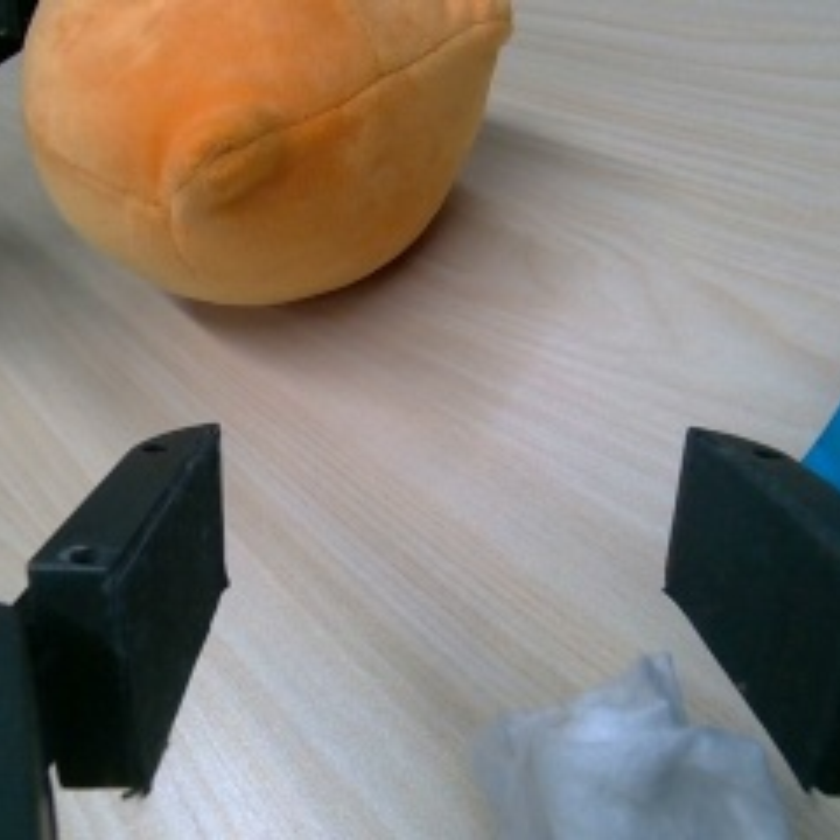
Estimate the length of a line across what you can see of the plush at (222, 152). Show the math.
Actual span ≈ 11.9 cm
Edge pixels: (33, 152), (467, 152)
Apparent span = 467 − 33 = 434 px
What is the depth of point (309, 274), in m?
0.211
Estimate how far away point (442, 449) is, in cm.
19.5
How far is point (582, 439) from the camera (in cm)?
18.3
